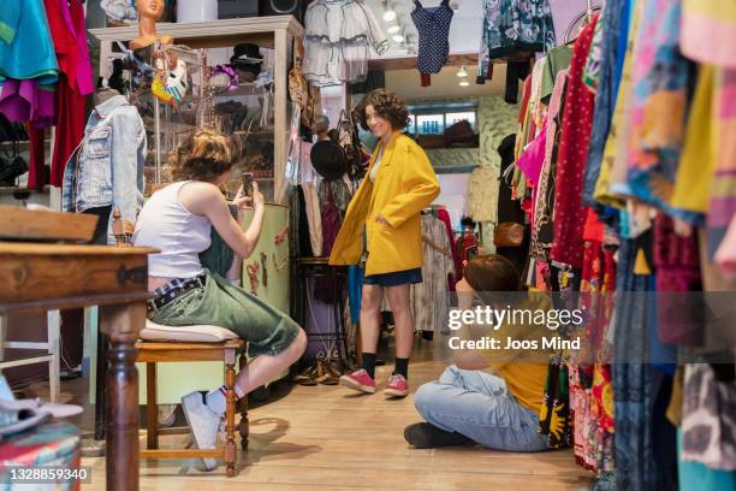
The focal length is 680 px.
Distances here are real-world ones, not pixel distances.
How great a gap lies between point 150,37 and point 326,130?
1.34 meters

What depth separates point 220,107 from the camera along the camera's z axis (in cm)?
430

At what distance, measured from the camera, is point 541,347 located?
2.37m

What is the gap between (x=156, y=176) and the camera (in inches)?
139

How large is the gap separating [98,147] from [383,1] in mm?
3224

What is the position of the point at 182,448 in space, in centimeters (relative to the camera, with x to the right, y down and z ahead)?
(-72, 78, 262)

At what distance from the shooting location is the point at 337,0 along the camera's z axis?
473cm

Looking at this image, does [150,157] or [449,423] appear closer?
[449,423]

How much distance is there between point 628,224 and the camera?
49.2 inches

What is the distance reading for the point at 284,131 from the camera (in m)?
4.07

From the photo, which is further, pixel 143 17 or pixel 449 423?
pixel 143 17

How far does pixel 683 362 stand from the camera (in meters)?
1.13

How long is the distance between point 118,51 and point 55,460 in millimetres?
3471

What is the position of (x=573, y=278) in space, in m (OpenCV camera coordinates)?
(0.61, 0.10, 2.03)

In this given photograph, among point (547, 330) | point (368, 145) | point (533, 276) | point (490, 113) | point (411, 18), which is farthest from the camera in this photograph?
point (490, 113)

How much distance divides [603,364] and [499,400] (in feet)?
2.76

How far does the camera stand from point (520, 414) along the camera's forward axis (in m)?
2.43

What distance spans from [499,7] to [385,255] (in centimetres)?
158

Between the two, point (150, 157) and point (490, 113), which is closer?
point (150, 157)

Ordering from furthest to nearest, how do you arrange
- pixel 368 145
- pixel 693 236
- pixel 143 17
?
1. pixel 368 145
2. pixel 143 17
3. pixel 693 236

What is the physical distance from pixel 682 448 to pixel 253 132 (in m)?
3.55

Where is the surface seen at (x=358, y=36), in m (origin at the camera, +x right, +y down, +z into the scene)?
(-0.06, -1.45, 4.73)

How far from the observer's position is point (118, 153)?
2.82m
